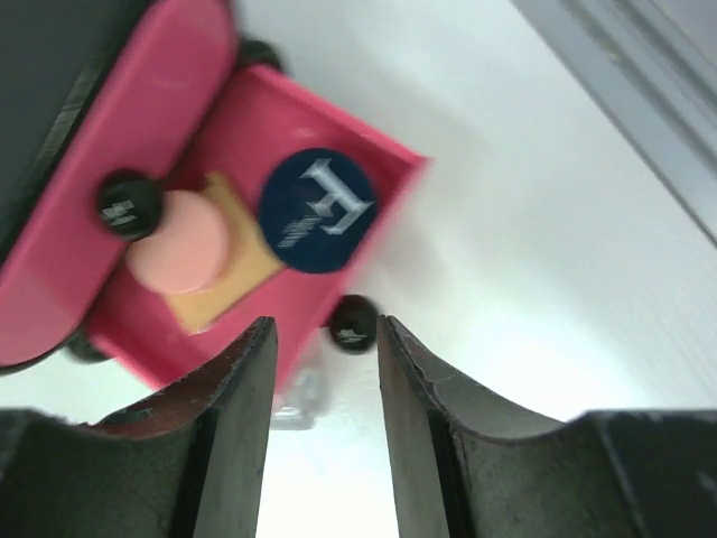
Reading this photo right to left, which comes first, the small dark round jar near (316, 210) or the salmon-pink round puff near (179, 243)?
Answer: the small dark round jar
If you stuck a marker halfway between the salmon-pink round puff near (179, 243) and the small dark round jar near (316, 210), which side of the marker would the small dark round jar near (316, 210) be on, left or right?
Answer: right
